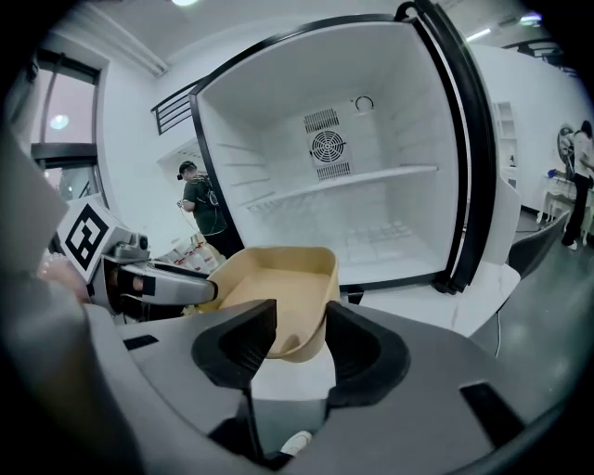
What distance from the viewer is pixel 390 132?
26.9 centimetres

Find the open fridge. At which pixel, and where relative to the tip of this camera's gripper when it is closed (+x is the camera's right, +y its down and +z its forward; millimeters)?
(408,233), offset (285, -56, 197)

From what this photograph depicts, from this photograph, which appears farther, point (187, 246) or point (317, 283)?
point (187, 246)

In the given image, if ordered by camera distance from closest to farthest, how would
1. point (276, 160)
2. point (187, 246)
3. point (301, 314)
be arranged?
1. point (301, 314)
2. point (276, 160)
3. point (187, 246)

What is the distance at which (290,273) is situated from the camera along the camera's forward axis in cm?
18.5

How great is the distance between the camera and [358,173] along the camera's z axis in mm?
345

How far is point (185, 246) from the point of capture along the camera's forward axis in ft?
6.763

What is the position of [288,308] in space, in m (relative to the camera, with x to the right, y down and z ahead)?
(-0.011, 0.081, 0.143)

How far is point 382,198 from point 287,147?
0.997 feet

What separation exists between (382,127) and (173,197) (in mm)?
3705

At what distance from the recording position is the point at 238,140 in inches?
10.38

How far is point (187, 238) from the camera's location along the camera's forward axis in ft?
6.957

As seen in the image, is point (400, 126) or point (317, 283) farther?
point (400, 126)

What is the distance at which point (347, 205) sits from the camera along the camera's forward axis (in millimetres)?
389

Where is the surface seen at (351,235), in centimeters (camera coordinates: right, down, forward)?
(15.3, 0.2, 39.5)

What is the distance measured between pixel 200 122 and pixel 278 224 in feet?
1.000

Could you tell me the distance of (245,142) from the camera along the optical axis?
11.43 inches

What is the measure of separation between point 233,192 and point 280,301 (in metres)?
0.208
